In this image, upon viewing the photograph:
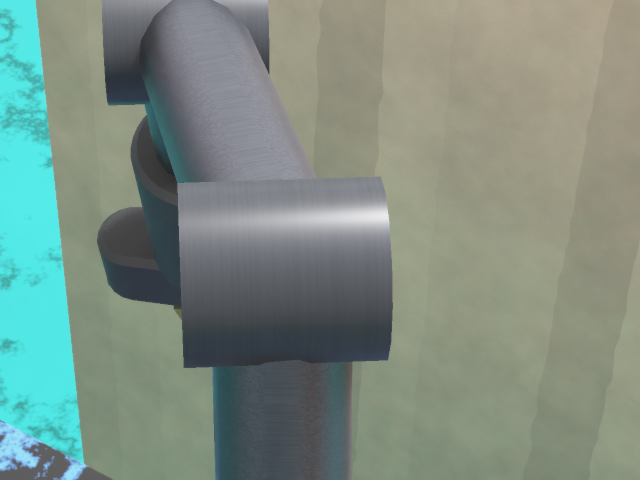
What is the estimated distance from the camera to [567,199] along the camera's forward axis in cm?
106.1

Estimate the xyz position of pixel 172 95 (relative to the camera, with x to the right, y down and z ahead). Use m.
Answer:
(-0.050, -0.049, 0.655)

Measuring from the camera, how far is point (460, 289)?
116.2 centimetres

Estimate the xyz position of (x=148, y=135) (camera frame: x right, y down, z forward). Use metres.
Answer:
(-0.071, -0.043, 0.793)

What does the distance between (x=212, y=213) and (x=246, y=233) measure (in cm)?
1.2

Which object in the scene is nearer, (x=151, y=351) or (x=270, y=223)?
(x=270, y=223)

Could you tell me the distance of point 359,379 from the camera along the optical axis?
127.9 cm

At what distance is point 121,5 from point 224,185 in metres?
0.157

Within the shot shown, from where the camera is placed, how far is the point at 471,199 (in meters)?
1.104

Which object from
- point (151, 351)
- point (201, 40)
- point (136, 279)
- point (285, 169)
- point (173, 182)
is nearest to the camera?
point (285, 169)

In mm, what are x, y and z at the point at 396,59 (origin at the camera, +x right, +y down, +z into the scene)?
(42, -100, 1062)

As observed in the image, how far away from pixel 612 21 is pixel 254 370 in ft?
1.470

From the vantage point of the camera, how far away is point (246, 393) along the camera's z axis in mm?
578

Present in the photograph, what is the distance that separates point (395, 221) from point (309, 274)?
60.3 centimetres

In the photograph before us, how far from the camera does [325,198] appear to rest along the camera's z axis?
56.2 centimetres

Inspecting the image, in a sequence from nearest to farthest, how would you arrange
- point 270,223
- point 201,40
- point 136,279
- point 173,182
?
1. point 270,223
2. point 201,40
3. point 173,182
4. point 136,279

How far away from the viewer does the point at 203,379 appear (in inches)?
54.43

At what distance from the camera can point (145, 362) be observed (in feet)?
4.626

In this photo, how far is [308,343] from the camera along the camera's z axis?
560 millimetres

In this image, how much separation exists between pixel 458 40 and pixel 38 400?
1.039 m

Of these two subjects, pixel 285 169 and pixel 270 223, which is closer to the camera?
pixel 270 223

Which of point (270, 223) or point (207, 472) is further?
point (207, 472)

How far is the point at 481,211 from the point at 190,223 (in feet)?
1.860
